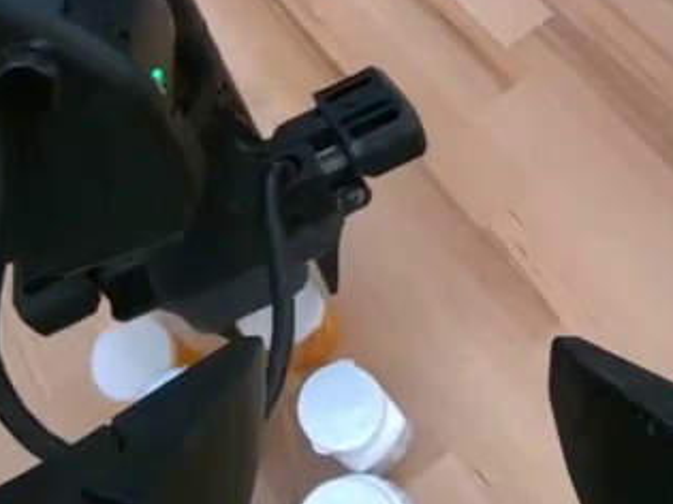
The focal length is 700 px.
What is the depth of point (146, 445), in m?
0.070
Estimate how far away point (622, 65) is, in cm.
44.4
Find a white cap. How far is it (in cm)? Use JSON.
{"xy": [133, 347], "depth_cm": 36.0}
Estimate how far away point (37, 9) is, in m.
0.150
